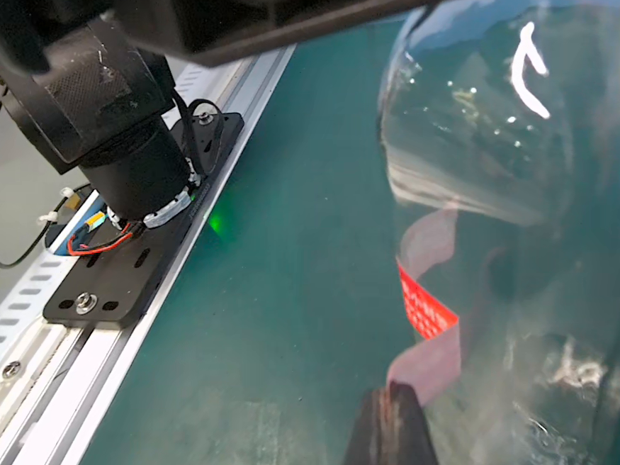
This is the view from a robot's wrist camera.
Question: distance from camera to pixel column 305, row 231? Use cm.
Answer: about 34.7 centimetres

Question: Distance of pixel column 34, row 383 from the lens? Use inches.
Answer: about 13.2 inches

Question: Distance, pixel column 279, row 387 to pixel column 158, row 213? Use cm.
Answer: about 16.4 centimetres

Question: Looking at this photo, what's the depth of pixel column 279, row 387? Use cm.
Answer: about 27.9 centimetres

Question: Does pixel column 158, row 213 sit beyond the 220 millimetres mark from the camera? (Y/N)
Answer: Y

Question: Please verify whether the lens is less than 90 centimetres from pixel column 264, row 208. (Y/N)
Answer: Y

